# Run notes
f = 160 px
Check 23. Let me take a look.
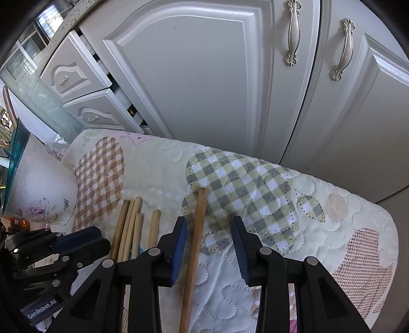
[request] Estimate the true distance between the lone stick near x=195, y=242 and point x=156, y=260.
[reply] about 5.1 cm
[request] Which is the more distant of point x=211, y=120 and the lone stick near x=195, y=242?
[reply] point x=211, y=120
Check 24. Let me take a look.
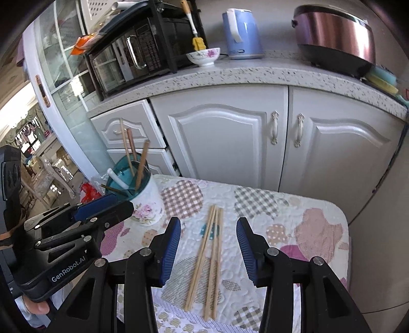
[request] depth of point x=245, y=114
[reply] about 40.6 cm
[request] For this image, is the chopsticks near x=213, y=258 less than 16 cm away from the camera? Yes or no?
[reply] no
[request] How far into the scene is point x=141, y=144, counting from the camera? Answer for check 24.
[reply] about 64.0 cm
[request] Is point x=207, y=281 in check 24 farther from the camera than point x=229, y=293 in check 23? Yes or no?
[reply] yes
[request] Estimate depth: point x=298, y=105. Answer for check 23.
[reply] about 22.1 cm
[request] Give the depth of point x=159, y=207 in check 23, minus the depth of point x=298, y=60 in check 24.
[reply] -26.6 cm
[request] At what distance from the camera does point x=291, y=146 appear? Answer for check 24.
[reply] about 42.0 cm
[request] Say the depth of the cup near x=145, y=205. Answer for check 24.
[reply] about 30.9 cm
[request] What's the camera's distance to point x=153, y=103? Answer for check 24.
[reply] about 47.8 cm
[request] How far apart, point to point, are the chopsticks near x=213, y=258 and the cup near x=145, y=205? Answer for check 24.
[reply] about 17.3 cm
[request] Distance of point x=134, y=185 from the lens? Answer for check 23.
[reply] about 15.5 cm
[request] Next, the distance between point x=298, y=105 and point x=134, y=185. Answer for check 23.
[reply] about 28.4 cm
